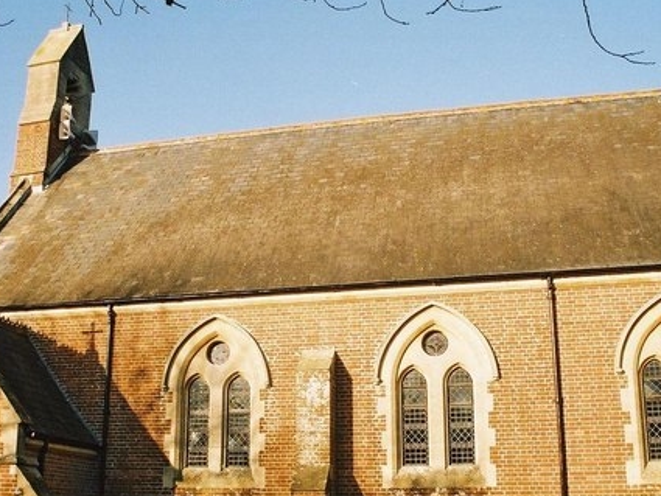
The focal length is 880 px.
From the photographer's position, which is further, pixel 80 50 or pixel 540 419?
pixel 80 50

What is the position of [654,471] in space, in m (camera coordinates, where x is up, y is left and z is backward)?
(-3.79, -5.46, -15.12)

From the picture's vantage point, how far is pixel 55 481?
15957 millimetres

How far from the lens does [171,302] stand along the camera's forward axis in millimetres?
17920

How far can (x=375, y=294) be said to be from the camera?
17.0 m

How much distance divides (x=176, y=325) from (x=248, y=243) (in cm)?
240

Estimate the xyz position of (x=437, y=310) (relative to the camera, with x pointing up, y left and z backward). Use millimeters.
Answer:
(-1176, -2017, -16727)

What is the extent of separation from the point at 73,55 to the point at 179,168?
20.9 ft

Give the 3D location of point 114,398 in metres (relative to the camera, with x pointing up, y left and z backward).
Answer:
(-3.11, 4.45, -17.83)

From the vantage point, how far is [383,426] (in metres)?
16.4

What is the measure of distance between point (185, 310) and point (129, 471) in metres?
3.42

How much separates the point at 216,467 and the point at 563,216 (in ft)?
27.5

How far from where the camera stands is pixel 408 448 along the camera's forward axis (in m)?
16.4

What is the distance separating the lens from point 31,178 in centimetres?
2401

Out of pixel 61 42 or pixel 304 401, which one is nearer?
pixel 304 401

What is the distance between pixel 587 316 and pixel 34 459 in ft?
33.9

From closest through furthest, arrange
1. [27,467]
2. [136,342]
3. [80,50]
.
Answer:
[27,467] < [136,342] < [80,50]

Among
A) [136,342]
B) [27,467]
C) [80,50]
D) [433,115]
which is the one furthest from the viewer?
[80,50]

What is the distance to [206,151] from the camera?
929 inches

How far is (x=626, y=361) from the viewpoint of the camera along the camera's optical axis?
15.8 metres

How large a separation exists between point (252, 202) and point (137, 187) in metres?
3.87

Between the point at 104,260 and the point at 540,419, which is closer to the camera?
the point at 540,419

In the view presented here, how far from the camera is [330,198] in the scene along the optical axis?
19.9 meters
